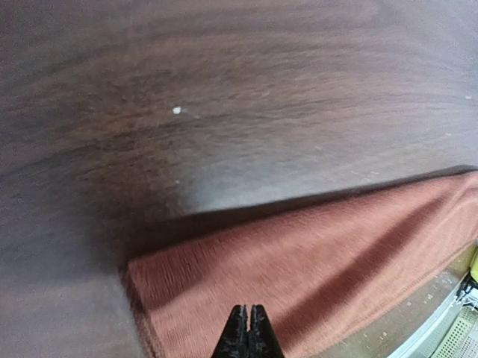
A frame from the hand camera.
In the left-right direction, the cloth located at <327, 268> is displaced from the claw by 5.0 cm to the right.
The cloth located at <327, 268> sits 14.5 cm from the camera.
